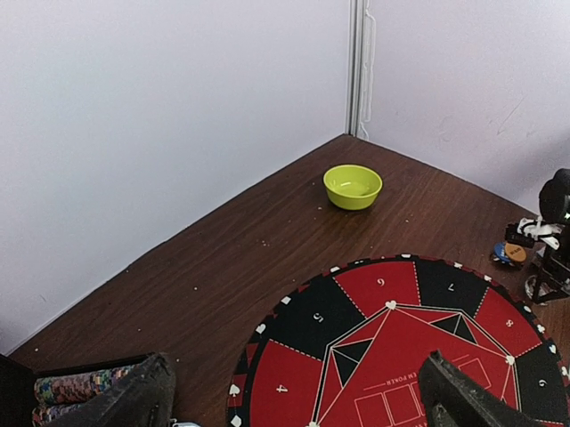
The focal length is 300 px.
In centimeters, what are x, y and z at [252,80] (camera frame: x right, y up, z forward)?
(-8.1, 27.9, 54.1)

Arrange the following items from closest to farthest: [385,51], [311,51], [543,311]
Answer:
[543,311]
[311,51]
[385,51]

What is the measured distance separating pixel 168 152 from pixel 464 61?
67.3 cm

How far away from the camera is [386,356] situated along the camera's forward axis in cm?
35.1

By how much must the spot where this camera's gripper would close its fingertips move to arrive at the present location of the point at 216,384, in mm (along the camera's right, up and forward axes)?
(-97, -151, 238)

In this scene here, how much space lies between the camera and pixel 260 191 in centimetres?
63.6

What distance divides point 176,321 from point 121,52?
0.405m

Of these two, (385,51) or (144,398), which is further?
(385,51)

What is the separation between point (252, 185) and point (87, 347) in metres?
0.463

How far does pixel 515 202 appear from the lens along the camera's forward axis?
62.7 cm

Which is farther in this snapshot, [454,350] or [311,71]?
[311,71]

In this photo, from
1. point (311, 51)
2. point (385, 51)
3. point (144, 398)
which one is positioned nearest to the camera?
point (144, 398)

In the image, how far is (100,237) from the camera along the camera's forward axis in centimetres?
43.0

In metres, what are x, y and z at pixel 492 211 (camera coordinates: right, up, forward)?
(0.440, 0.026, 0.567)

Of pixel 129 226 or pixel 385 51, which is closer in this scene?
pixel 129 226

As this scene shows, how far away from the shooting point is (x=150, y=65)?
0.381 meters

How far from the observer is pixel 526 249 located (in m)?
0.476

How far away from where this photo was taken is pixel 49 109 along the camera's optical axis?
293 mm

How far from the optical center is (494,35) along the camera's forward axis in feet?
1.544

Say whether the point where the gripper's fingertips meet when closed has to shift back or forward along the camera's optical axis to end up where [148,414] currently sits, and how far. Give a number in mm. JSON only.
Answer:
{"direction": "back", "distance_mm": 18}

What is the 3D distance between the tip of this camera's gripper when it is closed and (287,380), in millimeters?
280

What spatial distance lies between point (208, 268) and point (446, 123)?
659 mm

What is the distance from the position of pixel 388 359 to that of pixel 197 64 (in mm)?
536

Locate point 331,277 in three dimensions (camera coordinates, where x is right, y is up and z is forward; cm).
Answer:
(5.9, -8.4, 45.5)

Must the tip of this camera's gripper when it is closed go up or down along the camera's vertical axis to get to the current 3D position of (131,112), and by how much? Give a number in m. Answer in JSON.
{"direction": "up", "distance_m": 0.221}

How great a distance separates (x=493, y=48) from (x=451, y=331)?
0.602m

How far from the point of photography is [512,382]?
294 millimetres
